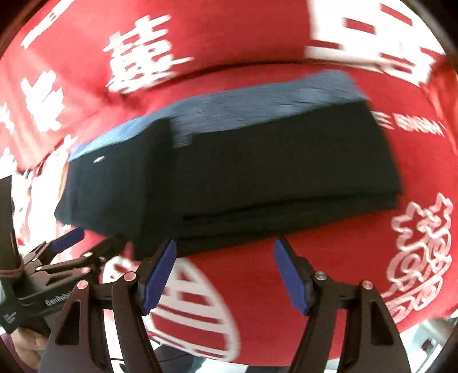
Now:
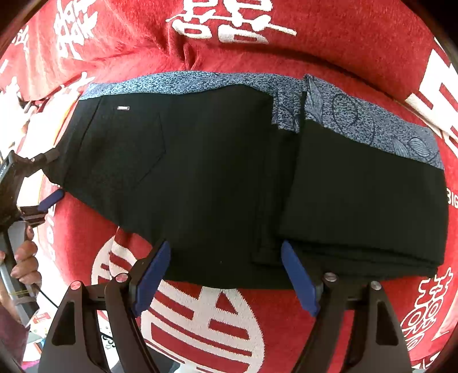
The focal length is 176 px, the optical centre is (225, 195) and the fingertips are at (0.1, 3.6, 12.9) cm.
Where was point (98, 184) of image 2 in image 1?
[93, 216]
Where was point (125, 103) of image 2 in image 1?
[99, 154]
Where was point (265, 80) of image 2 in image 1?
[176, 108]
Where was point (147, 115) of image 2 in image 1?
[113, 158]
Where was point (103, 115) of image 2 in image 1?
[86, 168]
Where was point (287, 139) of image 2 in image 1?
[186, 150]
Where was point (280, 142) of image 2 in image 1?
[183, 154]
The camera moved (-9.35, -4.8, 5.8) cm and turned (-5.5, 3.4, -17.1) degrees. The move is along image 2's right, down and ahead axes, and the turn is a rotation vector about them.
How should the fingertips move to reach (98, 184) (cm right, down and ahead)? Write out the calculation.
Match in image 1: (93, 216)
Lens distortion: too large to triangulate
Estimated depth ≈ 17.4 cm
Right of the camera ≈ -15.6 cm
Down from the camera ≈ -1.4 cm
From the fingertips = (right, down, depth) - fingertips = (-15.6, -1.4, 17.4) - (0.1, 3.6, 12.9) = (-15.7, -5.0, 4.5) cm
If I closed now, would that point be between the fingertips? no
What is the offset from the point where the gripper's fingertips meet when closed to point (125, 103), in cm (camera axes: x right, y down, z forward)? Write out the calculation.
Match in image 1: (99, 154)
Lens distortion: too large to triangulate
Estimated depth ≈ 19.2 cm
Right of the camera ≈ -14.0 cm
Down from the camera ≈ -12.9 cm
From the fingertips = (right, down, depth) - fingertips = (-14.0, -12.9, 19.2) - (0.1, 3.6, 12.9) = (-14.1, -16.5, 6.3) cm
If I closed now, would that point be between the fingertips? no
